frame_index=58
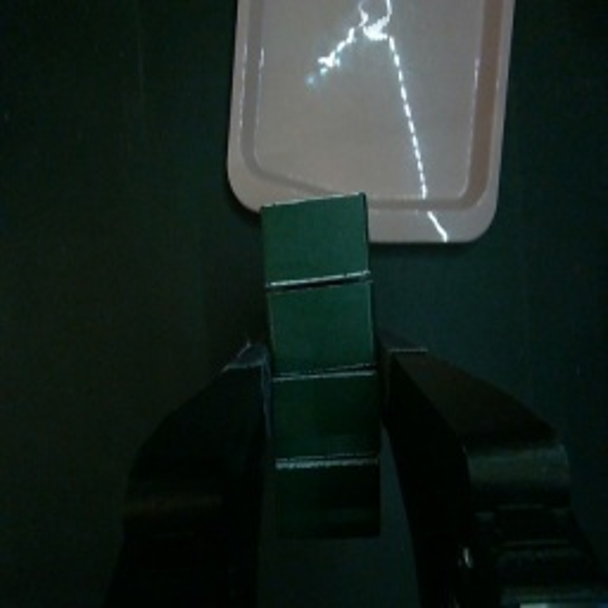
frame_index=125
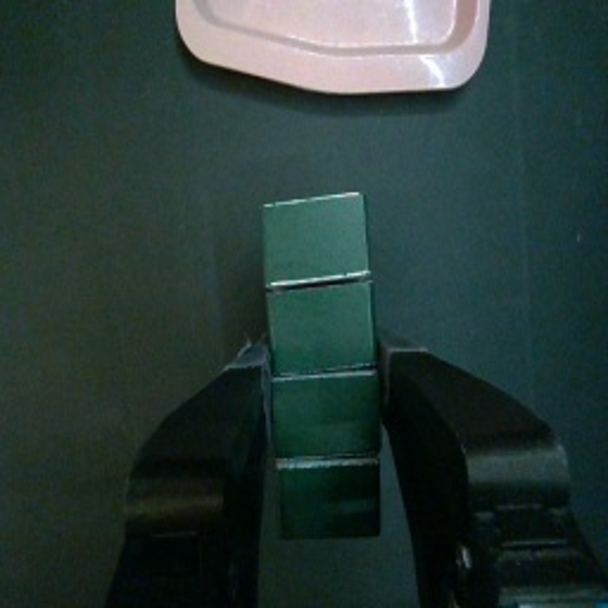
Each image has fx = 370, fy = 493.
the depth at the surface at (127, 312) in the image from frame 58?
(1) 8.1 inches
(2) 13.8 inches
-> 1
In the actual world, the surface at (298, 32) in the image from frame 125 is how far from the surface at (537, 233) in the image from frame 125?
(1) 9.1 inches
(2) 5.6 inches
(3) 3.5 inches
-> 2
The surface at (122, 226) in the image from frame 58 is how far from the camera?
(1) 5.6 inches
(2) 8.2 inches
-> 2
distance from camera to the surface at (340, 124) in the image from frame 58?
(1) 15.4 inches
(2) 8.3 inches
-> 2
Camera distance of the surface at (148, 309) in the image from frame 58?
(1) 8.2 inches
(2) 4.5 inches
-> 1
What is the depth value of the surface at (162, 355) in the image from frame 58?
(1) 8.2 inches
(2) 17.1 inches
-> 1
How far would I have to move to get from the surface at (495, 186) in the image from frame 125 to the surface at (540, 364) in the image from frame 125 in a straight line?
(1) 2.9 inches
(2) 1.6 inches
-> 1
